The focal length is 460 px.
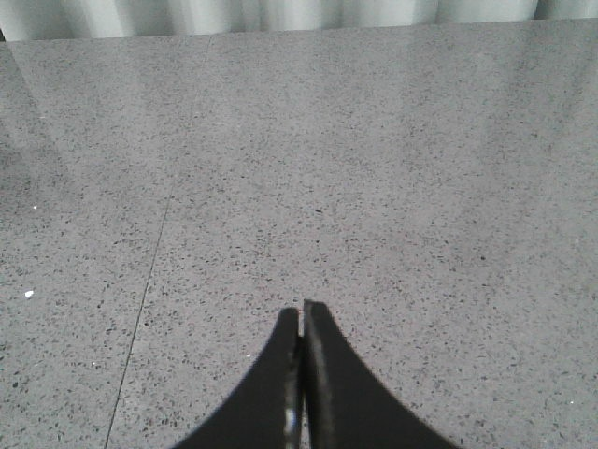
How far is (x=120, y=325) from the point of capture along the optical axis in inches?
11.62

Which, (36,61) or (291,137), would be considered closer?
(291,137)

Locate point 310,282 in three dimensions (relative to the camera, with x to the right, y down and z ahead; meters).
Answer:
(0.010, 0.048, 0.316)

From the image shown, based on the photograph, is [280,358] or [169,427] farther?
[169,427]

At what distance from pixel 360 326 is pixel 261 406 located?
22.7 centimetres

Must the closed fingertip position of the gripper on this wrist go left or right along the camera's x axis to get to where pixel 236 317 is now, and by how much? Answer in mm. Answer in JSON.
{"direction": "left", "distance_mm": 41}

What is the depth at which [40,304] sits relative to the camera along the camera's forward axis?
30.8 cm

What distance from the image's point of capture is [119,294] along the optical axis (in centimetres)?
31.3

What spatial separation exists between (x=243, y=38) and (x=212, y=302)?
16.69 inches

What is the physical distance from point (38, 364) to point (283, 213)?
0.19 metres

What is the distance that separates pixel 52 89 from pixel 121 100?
90 mm

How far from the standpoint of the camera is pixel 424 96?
0.49 meters

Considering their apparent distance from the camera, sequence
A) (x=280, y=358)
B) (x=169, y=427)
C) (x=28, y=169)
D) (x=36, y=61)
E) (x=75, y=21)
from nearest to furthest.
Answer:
1. (x=280, y=358)
2. (x=169, y=427)
3. (x=28, y=169)
4. (x=36, y=61)
5. (x=75, y=21)

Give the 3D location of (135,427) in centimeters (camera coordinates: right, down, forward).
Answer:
(-8.6, 11.4, 24.8)

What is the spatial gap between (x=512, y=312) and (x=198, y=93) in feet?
1.25

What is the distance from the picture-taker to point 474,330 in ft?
0.94

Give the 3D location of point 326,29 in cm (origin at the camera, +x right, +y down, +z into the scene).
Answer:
(4.3, -25.6, 64.3)

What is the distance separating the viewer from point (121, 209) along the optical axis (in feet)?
1.23

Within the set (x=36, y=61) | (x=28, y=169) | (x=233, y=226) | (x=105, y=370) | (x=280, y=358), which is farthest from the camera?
(x=36, y=61)

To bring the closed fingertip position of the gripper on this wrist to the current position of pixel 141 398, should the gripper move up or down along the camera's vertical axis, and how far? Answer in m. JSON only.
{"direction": "down", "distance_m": 0.071}

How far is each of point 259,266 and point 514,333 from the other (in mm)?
170

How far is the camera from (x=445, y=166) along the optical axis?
40.6 centimetres

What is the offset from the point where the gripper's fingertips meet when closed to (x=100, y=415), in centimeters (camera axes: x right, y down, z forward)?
(-11.0, 7.8, 13.7)

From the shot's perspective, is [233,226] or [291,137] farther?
[291,137]

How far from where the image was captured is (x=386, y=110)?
0.48 metres

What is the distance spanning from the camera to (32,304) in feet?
1.01

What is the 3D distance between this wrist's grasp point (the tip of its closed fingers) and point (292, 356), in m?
0.03
